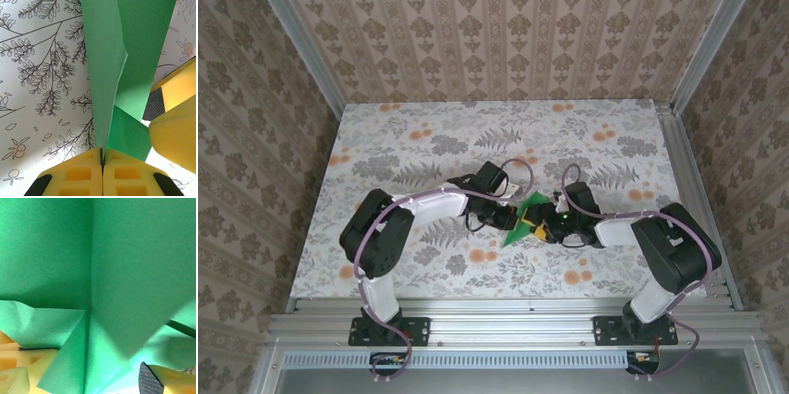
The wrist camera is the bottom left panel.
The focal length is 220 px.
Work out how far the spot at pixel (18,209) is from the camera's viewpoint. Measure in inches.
2.6 inches
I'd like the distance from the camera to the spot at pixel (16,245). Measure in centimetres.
7.2 centimetres
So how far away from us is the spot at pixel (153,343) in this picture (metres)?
0.092 metres
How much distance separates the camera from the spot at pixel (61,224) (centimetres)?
7.4 centimetres
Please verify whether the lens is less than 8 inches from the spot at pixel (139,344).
yes
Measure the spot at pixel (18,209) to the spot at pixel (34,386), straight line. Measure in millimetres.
82 millimetres
